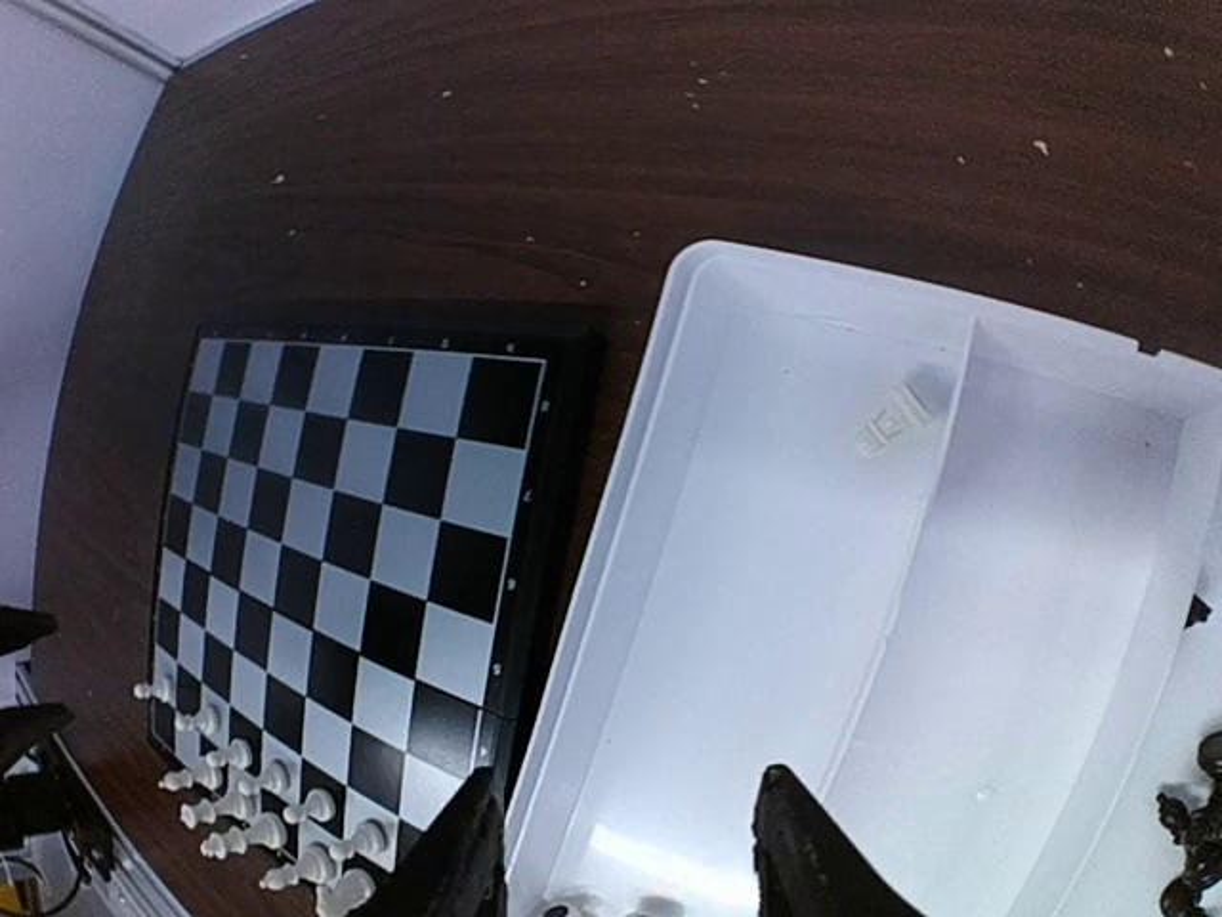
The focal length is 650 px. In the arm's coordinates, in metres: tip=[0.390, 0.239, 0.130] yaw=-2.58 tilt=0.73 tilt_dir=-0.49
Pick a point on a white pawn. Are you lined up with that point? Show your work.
White pawn: at (319, 803)
Where the gripper would land if lowered straight down: (776, 687)
Offset right in the image ≈ -0.197 m
Offset up in the image ≈ -0.069 m
Image right, in the arm's axes = (cos(yaw), sin(yaw)) = (cos(-2.58), sin(-2.58)) = (-0.846, -0.533)
Image up, in the arm's axes = (-sin(yaw), cos(yaw)) = (0.533, -0.846)
Move = offset right * image right + offset up * image up = -0.197 * (-0.846, -0.533) + (-0.069) * (0.533, -0.846) = (0.130, 0.163) m
Goal = tip + move = (0.390, 0.239) + (0.130, 0.163) = (0.520, 0.402) m
Distance to move = sqrt(0.130^2 + 0.163^2) = 0.208 m
Lined up (within 0.02 m)? 0.208 >= 0.02, so no
